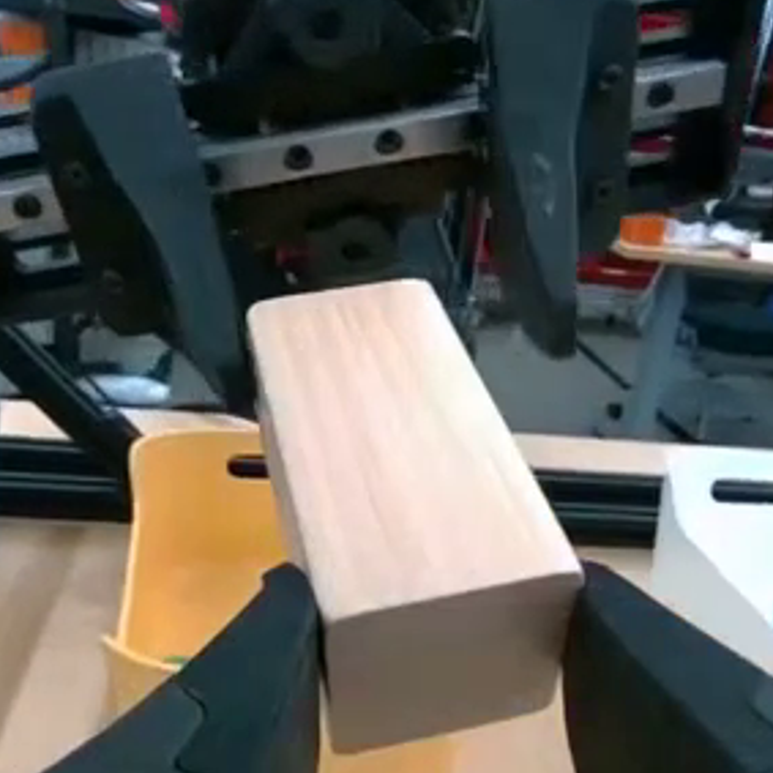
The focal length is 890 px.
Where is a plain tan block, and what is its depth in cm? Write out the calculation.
Location: (405, 506)
Edges: (286, 533), (534, 478)
Apparent size = √((534 - 286)² + (533 - 478)²) = 254 px
Actual size ≈ 3.0 cm
Distance from the camera = focal length · actual size / apparent size = 890 · 3.0 / 254 = 10.5 cm
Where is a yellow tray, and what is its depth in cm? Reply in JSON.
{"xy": [187, 572], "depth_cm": 45.5}
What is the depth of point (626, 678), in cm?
7.9
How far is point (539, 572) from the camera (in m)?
0.097
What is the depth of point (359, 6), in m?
0.186
